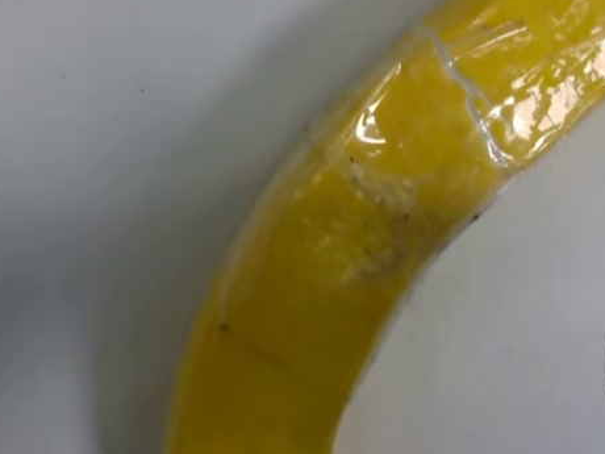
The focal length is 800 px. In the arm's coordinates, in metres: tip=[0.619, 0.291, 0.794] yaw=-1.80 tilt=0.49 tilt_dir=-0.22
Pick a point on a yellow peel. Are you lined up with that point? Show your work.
Yellow peel: at (475, 92)
Where the gripper would land: (281, 328)
Error right in the picture ≈ 0.032 m
Error up in the picture ≈ 0.037 m
Picture right, in the arm's axes = (cos(yaw), sin(yaw)) = (cos(-1.80), sin(-1.80)) = (-0.227, -0.974)
Picture up, in the arm's axes = (-sin(yaw), cos(yaw)) = (0.974, -0.227)
Move = error right * picture right + error up * picture up = 0.032 * (-0.227, -0.974) + 0.037 * (0.974, -0.227) = (0.029, -0.040) m
New position = tip + move = (0.619, 0.291) + (0.029, -0.040) = (0.648, 0.251) m
Distance to move = sqrt(0.029^2 + (-0.040)^2) = 0.049 m
Lined up (within 0.02 m)? 0.049 >= 0.02, so no
